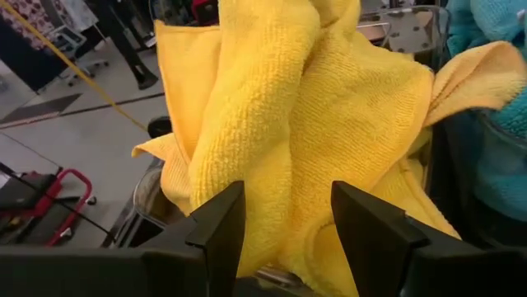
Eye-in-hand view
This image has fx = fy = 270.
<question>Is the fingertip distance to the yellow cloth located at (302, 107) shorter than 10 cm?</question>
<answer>Yes</answer>
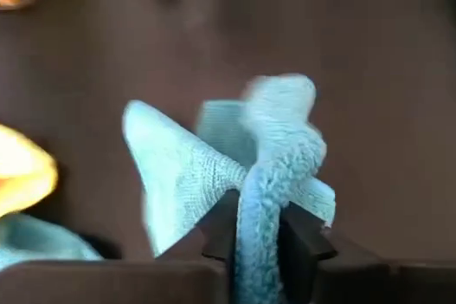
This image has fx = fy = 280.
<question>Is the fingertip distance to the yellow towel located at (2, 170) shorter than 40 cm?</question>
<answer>Yes</answer>
